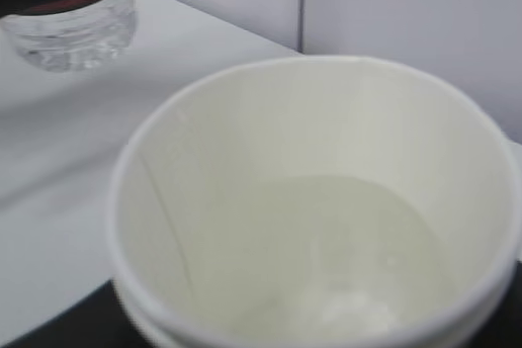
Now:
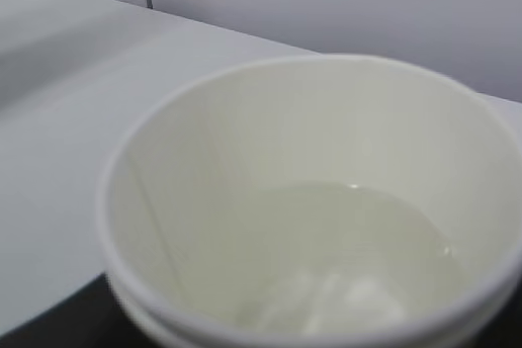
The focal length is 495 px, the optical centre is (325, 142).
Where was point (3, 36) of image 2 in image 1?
[177, 72]
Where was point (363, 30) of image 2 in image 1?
[509, 105]
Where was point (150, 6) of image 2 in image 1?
[297, 49]
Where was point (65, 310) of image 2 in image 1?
on the gripper
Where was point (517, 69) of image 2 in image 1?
out of view
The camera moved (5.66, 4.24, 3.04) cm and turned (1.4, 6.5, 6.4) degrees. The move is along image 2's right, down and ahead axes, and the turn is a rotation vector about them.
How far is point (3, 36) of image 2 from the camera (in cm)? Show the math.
In image 1: (177, 72)
Lens distortion: small
Corrected for the turn = (177, 72) rotated by (-1.4, -6.5, -6.4) degrees = (107, 102)
Shift in x = 107 − 3 = 104 px
Pixels from centre = 107 − 325 = -218 px
Depth = (focal length × move right − pixels from centre × move ahead) / shift = (495 × 5.66 − (-218) × 3.04) / 104 = (2801.7 − (-662.72)) / 104 = 3464.42 / 104 = 33.3 cm
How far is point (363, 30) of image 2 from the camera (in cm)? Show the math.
In image 1: (509, 105)
Lens distortion: small
Corrected for the turn = (509, 105) rotated by (-1.4, -6.5, -6.4) degrees = (443, 102)
Shift in x = 443 − 363 = 80 px
Pixels from centre = 443 − 325 = 118 px
Depth = (focal length × move right − pixels from centre × move ahead) / shift = (495 × 5.66 − 118 × 3.04) / 80 = (2801.7 − 358.72) / 80 = 2442.98 / 80 = 30.5 cm
